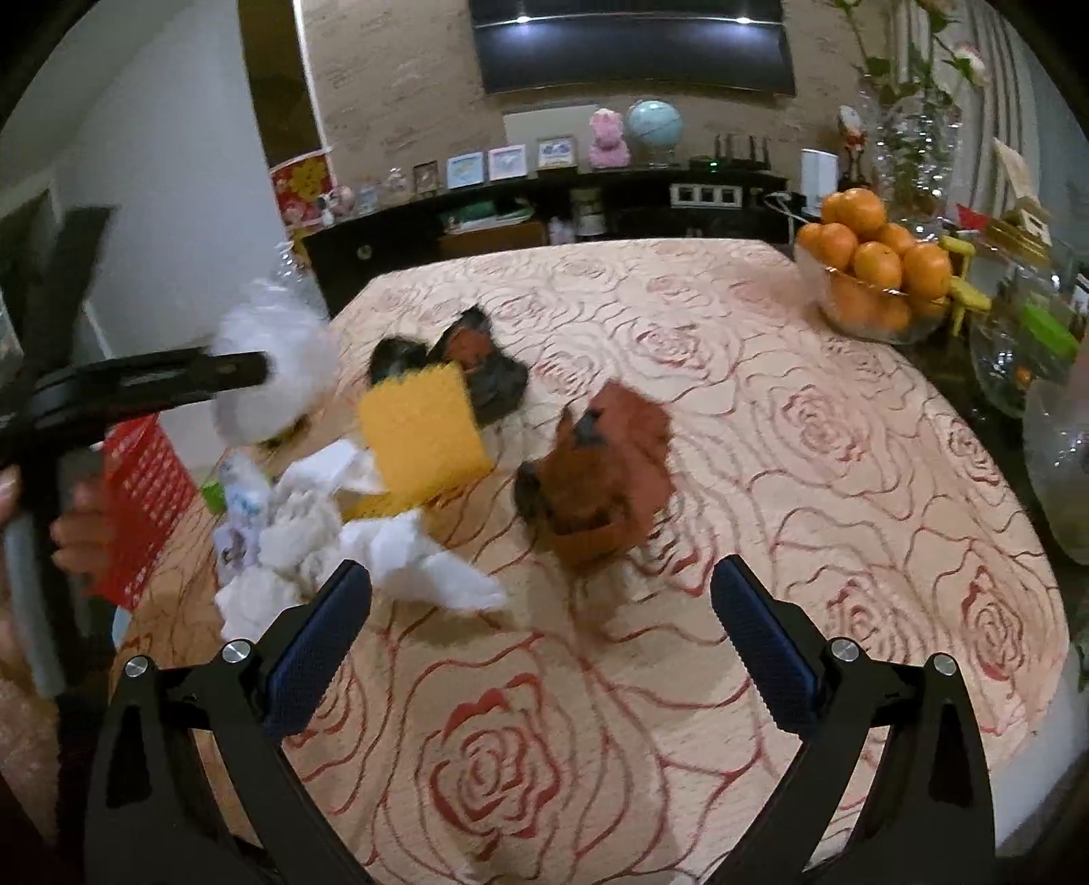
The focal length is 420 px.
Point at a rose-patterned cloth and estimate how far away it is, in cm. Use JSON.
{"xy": [587, 732], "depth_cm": 13.3}
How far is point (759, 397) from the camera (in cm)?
26.6
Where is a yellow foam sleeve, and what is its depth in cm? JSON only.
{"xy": [417, 425], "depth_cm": 20.3}
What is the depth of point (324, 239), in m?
1.219
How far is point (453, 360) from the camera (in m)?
0.265
